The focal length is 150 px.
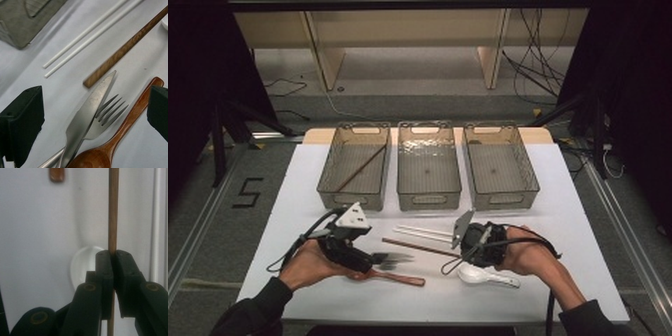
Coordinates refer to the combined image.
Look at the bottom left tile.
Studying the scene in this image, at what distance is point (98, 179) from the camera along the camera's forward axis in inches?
6.56

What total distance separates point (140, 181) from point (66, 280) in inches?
5.43

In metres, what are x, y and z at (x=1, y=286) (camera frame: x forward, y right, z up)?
(0.164, -0.084, -0.036)

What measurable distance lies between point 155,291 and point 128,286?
0.039 feet

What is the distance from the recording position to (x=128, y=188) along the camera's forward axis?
0.17 metres

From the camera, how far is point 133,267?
3.03 inches

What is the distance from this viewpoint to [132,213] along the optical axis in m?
0.17

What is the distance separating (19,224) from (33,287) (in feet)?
0.22

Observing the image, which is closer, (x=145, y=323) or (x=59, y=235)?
(x=145, y=323)

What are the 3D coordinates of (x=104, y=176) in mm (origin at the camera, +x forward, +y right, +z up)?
(167, 23, 83)

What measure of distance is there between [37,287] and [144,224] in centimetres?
13.7

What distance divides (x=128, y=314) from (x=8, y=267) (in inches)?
5.33

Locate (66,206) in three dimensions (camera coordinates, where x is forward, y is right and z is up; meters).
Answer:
(0.166, -0.018, 0.048)

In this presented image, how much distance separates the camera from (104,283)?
0.07 meters

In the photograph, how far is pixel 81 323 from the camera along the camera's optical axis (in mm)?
49

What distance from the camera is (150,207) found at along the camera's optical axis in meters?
0.17

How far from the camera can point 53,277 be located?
166mm

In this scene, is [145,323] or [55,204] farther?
[55,204]

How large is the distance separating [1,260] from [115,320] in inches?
5.42

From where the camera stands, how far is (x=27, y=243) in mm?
165
